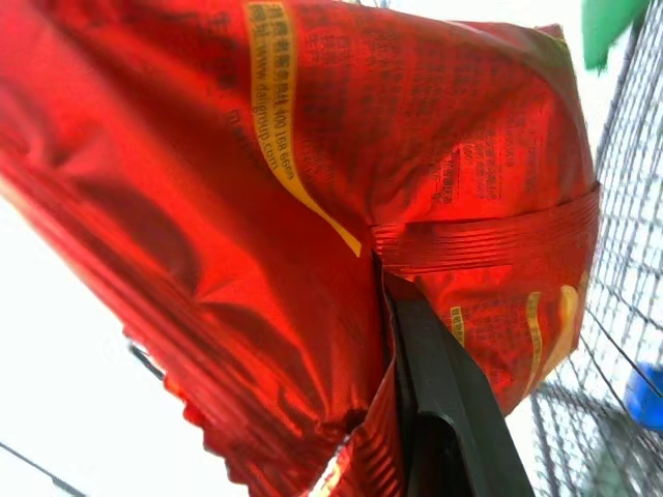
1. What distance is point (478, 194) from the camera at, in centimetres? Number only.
9.8
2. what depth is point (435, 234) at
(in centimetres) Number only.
9.9
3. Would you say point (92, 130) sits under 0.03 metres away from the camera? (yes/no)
No
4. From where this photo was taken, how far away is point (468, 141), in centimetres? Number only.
9.2
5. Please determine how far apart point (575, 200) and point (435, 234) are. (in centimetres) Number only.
4.4
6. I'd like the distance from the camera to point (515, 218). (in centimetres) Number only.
10.1
